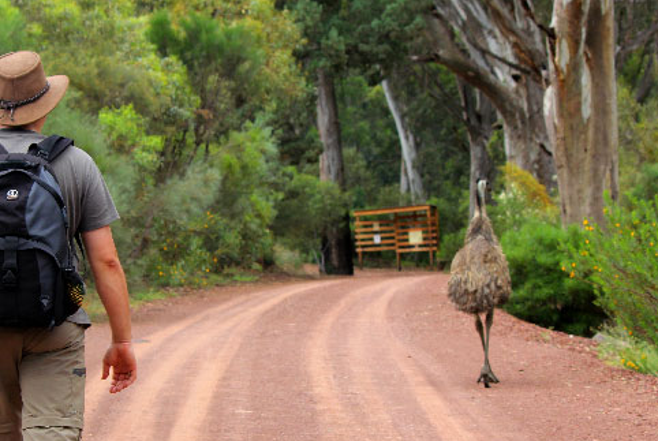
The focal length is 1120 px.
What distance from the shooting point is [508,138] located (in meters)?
36.0

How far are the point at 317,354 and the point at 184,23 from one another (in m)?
16.7

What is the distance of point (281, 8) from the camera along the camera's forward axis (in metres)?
37.1

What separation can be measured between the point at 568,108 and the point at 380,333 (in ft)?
19.3

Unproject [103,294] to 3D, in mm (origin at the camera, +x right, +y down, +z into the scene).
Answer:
(-919, 299, 4514)

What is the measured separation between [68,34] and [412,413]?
16929 millimetres

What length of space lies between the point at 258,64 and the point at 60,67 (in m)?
8.75

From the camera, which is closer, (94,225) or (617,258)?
(94,225)

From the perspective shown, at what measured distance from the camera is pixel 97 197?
4.51m

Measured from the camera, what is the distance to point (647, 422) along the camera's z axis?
959 cm

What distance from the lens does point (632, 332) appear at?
14.0m

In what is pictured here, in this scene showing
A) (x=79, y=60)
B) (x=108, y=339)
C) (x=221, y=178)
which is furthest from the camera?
(x=221, y=178)

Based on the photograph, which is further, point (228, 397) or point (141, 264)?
point (141, 264)

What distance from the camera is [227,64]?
30453mm

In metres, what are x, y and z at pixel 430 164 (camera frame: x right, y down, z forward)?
(5.52, -3.03, 61.83)

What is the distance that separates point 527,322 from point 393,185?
49094 millimetres

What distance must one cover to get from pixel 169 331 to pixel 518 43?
966 centimetres

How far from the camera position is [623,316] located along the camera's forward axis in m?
13.9

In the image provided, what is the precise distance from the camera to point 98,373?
13.2m

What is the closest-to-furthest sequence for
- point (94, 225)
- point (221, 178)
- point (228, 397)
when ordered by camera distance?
point (94, 225) < point (228, 397) < point (221, 178)

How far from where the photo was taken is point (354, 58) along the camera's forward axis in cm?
3617

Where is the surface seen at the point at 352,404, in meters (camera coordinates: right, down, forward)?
(0.23, 1.75, 10.60)
